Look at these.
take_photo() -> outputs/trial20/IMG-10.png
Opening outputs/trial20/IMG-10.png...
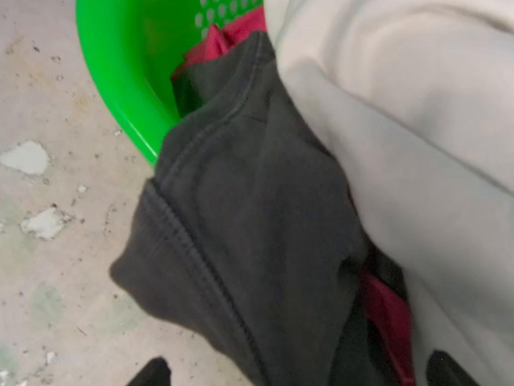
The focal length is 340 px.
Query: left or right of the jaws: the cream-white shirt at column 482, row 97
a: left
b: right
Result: b
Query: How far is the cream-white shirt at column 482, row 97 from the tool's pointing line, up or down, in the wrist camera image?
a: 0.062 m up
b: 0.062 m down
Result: a
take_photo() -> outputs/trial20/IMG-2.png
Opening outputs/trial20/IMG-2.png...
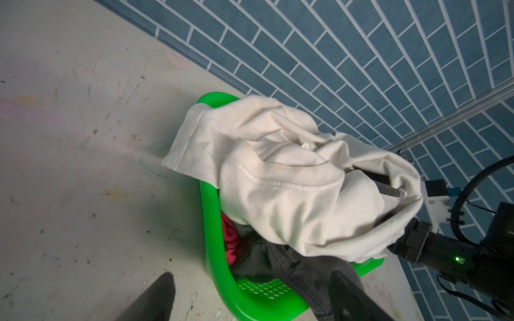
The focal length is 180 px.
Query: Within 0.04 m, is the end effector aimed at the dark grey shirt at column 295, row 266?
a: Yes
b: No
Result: b
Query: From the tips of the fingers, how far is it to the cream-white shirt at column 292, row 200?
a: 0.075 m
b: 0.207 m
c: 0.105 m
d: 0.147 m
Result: c
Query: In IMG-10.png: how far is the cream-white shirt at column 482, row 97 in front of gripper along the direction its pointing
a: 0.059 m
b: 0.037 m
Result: b
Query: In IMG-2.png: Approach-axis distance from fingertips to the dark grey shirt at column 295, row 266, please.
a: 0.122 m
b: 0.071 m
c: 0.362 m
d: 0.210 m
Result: b
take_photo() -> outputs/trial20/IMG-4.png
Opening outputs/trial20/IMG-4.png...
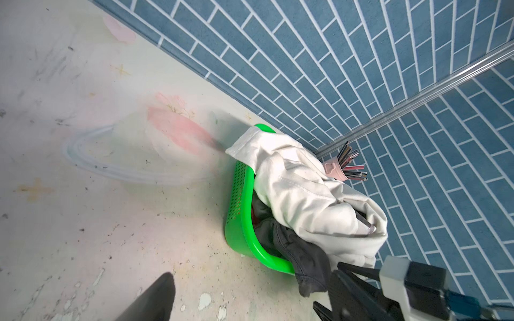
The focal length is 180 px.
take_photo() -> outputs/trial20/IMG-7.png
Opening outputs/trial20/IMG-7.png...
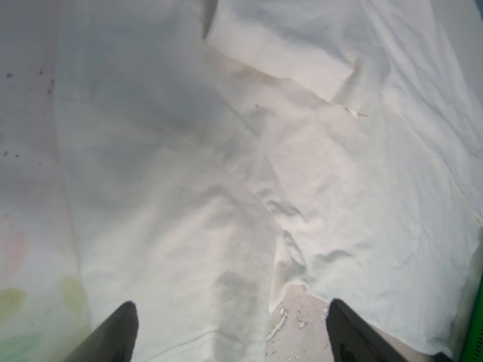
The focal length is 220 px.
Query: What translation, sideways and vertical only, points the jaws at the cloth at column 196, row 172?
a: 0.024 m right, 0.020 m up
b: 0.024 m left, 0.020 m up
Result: b
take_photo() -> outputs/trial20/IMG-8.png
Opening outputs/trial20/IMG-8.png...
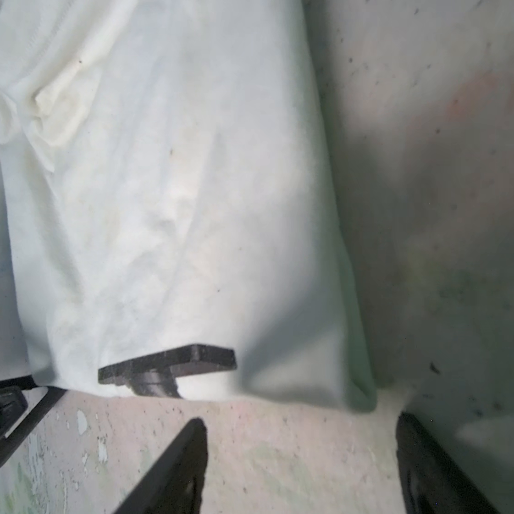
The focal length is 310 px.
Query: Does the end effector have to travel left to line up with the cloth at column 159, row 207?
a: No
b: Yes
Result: b
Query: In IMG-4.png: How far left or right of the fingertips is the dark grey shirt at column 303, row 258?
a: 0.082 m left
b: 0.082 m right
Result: b
